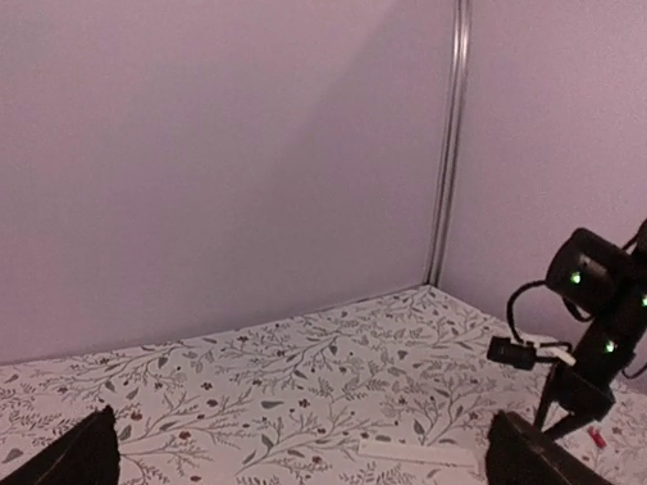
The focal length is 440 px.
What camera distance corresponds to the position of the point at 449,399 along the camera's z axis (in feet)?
1.991

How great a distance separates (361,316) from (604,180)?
0.540m

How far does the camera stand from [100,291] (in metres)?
0.613

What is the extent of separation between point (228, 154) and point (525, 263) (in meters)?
0.641

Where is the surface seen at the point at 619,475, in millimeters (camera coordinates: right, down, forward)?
(393, 310, 434)

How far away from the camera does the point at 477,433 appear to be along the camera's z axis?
53.7 centimetres

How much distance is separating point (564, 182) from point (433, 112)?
32.7 cm

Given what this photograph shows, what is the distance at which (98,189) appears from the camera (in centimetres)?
56.9

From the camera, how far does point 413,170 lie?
36.88 inches

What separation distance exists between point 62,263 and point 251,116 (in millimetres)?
377

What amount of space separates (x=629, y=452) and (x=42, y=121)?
942 mm

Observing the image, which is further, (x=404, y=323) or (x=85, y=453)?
(x=404, y=323)

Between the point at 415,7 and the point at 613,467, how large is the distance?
890mm

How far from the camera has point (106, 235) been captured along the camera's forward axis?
1.957ft

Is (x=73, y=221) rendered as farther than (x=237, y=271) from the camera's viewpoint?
No

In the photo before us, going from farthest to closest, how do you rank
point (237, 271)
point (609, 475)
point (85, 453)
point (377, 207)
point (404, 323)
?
point (377, 207) → point (404, 323) → point (237, 271) → point (609, 475) → point (85, 453)

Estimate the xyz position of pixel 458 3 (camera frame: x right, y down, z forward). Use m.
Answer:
(0.314, -0.540, 0.864)

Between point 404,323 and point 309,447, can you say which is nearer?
point 309,447

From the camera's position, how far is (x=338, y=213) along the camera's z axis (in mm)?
843

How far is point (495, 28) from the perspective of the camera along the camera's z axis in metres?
0.831

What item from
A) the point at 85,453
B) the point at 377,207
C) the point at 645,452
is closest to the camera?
the point at 85,453

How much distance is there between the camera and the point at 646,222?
0.369 metres

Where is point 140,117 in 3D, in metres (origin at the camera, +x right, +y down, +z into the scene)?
(-0.264, -0.179, 0.576)
